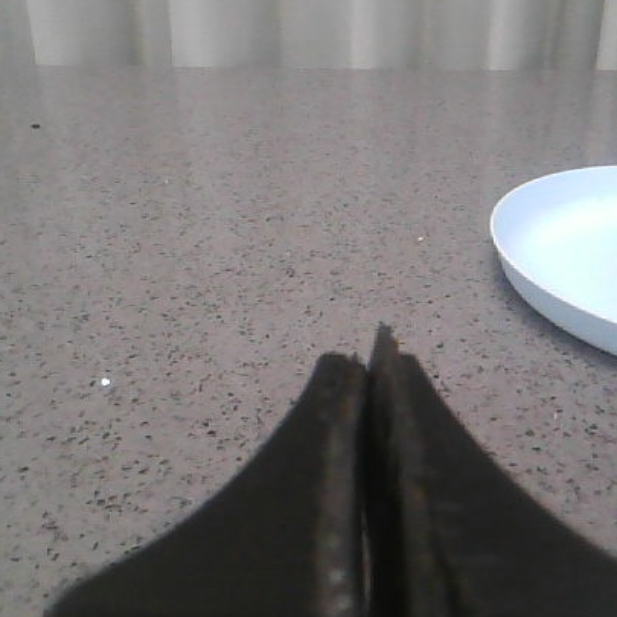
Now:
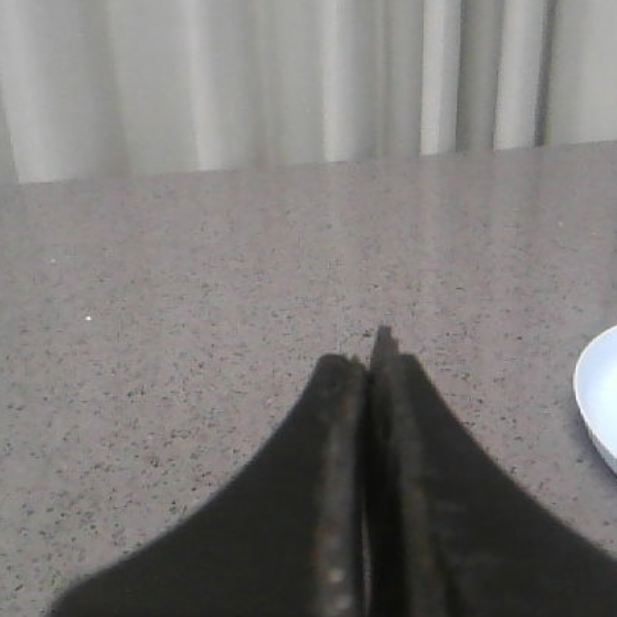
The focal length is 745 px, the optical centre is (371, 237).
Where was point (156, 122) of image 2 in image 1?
[313, 10]
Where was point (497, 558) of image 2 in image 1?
on the gripper
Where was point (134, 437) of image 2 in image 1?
[269, 252]
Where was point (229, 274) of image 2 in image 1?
[379, 141]
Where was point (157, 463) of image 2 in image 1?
[293, 275]
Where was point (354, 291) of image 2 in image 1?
[519, 164]
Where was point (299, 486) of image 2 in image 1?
on the gripper
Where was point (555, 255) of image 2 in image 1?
out of view
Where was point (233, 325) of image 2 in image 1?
[382, 178]
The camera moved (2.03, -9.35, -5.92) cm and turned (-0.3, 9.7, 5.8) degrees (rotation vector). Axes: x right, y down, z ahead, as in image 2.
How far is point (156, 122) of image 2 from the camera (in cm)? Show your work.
In image 1: (313, 10)
Lens distortion: small
Corrected for the turn = (313, 10) rotated by (0.3, -9.7, -5.8) degrees = (159, 12)
Disparity in y = 12 - 122 = -110 px
Pixels from centre = 12 - 237 = -225 px
Depth = (focal length * move down - pixels from centre * move ahead) / disparity = (745 * (-9.35) - (-225) * (-5.92)) / (-110) = (-6965.75 - 1332) / (-110) = -8297.75 / (-110) = 75.4 cm
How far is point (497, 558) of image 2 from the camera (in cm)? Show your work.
In image 1: it moves with the camera, so can't triangulate
Depth by eye ≈ 6.6 cm
